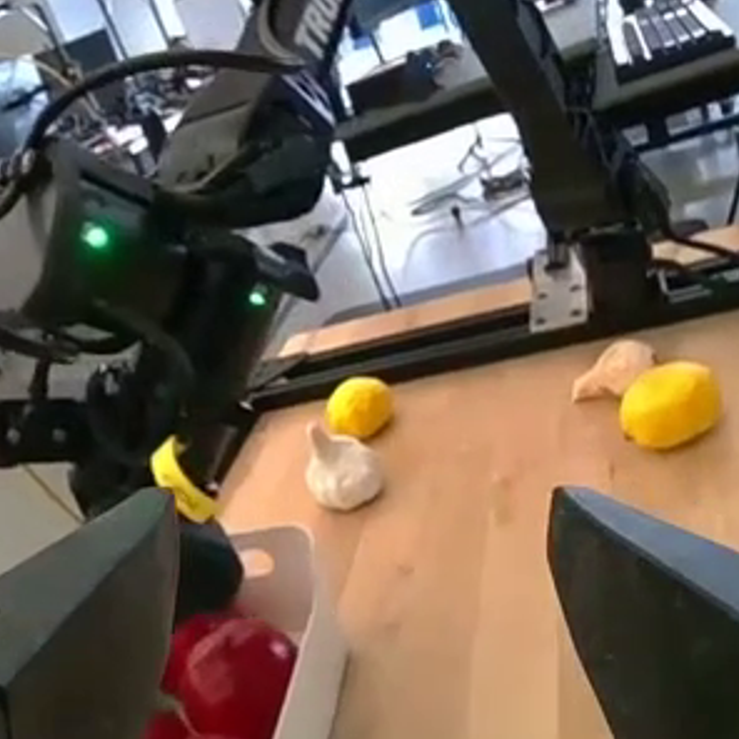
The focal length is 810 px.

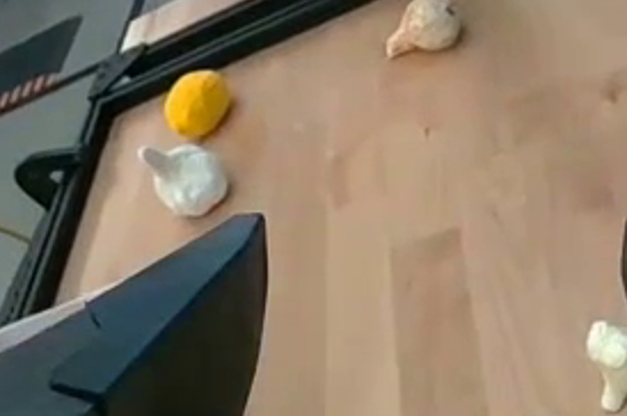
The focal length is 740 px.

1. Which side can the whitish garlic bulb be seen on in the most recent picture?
left
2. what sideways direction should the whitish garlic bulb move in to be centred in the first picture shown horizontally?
left
